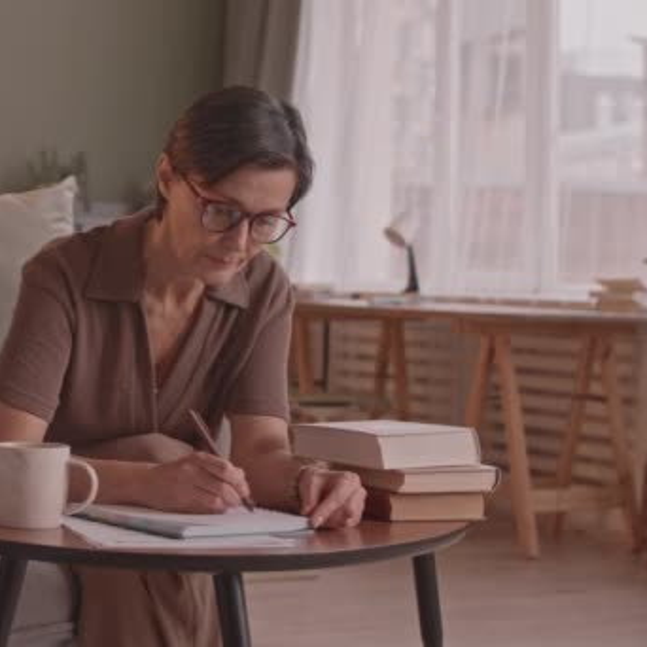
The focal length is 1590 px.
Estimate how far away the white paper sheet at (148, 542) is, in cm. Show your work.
Edge pixels: (63, 527), (290, 548)
True span ≈ 23.0 cm
Span in pixels = √((290 - 63)² + (548 - 527)²) = 228 px
Distance = focal length × true span / span in pixels = 1590 × 23.0 / 228 = 160.4 cm
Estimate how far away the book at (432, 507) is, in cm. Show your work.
Edge pixels: (365, 503), (484, 509)
True span ≈ 13.6 cm
Span in pixels = √((484 - 365)² + (509 - 503)²) = 119 px
Distance = focal length × true span / span in pixels = 1590 × 13.6 / 119 = 181.7 cm
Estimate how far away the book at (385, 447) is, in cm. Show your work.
Edge pixels: (291, 444), (479, 444)
True span ≈ 21.6 cm
Span in pixels = 479 - 291 = 188 px
Distance = focal length × true span / span in pixels = 1590 × 21.6 / 188 = 182.7 cm
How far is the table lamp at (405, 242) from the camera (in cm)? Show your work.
Edge pixels: (402, 211), (405, 293)
True span ≈ 28.6 cm
Span in pixels = √((405 - 402)² + (293 - 211)²) = 82 px
Distance = focal length × true span / span in pixels = 1590 × 28.6 / 82 = 554.6 cm
